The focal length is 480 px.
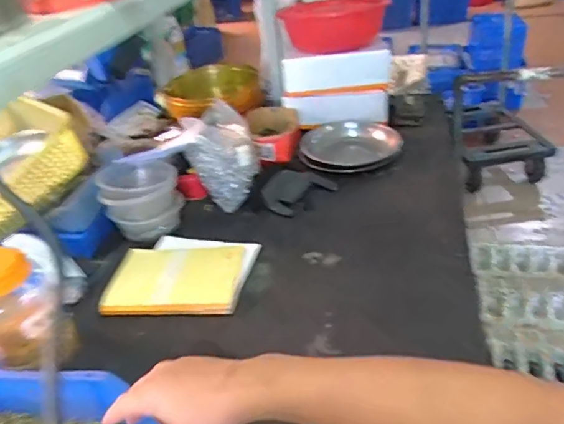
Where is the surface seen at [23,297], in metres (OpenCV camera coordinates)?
(-0.334, 0.111, 0.616)

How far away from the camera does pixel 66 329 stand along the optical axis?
669 mm

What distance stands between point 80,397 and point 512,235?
5.381ft

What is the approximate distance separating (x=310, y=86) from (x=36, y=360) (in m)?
0.783

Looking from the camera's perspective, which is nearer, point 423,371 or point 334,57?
point 423,371

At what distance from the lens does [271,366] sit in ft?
1.300

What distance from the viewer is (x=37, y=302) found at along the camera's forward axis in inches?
24.78

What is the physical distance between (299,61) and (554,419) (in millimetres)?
885

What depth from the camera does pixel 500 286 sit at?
3.724ft

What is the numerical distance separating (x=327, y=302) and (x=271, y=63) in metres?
0.726

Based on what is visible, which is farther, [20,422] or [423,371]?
[20,422]

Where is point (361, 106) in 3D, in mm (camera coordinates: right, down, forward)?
(186, -245, 1107)

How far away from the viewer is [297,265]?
74.6cm

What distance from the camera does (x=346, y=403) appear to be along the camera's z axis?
361mm

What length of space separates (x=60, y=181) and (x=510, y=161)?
1.764 m

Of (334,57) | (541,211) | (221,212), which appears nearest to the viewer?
(221,212)

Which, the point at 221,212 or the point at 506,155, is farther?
the point at 506,155

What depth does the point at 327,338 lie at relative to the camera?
64.8 centimetres

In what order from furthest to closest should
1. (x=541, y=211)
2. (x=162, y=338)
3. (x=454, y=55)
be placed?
(x=454, y=55) → (x=541, y=211) → (x=162, y=338)

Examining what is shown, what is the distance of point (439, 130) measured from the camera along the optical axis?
42.72 inches

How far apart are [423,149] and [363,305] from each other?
1.815ft

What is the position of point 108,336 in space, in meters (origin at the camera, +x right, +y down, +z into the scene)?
(-0.255, 0.182, 0.699)

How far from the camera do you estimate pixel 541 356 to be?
94.5 cm
